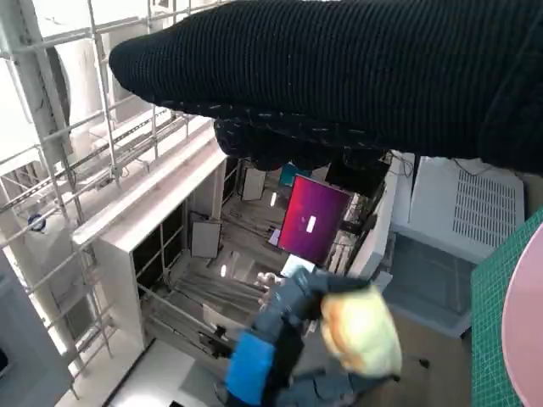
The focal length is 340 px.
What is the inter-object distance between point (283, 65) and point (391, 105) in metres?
0.03

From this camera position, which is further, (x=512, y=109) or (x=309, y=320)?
(x=309, y=320)

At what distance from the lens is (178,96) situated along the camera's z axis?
3.61 inches

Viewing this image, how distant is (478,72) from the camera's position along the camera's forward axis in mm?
70

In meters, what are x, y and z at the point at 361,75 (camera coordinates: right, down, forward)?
(0.021, -0.029, 0.079)

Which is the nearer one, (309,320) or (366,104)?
(366,104)

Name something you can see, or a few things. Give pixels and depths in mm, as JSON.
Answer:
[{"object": "roll", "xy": [361, 331], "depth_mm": 208}, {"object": "glove", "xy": [356, 76], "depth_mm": 79}]

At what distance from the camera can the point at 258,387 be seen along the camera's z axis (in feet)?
0.75

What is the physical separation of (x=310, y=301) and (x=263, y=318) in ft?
0.12

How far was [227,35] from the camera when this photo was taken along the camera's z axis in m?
0.09

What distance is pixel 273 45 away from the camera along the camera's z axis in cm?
8.3

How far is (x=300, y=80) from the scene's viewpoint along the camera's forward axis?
0.08 meters

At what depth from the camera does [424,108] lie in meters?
0.08

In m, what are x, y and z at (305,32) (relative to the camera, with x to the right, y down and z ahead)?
(0.009, -0.041, 0.082)

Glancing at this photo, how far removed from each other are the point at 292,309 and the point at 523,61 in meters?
0.20

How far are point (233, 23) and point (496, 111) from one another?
0.06 m

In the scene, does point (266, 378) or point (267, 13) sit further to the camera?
point (266, 378)

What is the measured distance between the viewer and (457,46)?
0.232 ft
